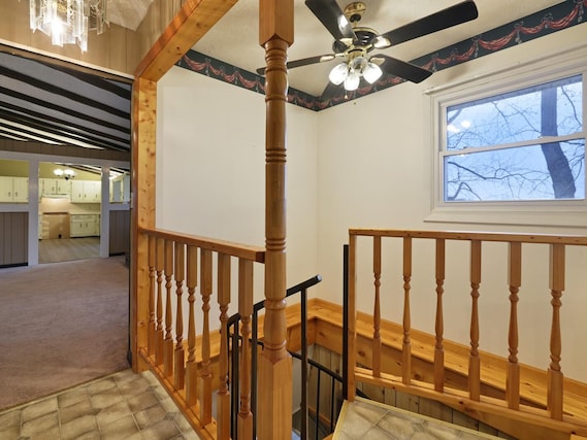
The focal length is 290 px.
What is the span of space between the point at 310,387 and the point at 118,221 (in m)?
5.91

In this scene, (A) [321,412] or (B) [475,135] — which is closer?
(B) [475,135]

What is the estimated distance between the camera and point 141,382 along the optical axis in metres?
1.87

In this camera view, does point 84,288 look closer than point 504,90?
No

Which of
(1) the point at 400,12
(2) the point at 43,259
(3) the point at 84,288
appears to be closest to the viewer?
(1) the point at 400,12

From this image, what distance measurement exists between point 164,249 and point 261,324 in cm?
145

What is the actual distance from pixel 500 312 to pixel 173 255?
97.1 inches

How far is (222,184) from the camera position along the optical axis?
9.01ft

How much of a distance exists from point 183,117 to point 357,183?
1861 mm

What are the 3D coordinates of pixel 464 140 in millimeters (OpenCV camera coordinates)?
(1488, -695, 2634)

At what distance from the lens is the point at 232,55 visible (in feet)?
8.64

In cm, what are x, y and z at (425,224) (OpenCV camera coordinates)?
(121, 4, 276)

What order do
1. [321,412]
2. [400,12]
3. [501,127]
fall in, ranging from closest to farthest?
[400,12]
[501,127]
[321,412]

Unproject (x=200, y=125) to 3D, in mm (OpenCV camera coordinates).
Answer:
(-833, -847, 2581)

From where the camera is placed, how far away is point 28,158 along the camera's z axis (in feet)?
17.7

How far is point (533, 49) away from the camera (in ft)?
7.21

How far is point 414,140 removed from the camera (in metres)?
2.80

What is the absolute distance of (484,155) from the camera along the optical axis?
8.34ft

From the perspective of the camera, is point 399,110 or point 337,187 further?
point 337,187

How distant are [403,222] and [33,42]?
3.04m

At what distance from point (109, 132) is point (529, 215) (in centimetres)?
597

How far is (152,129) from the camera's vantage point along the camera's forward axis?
202cm

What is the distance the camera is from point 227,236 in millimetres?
2823
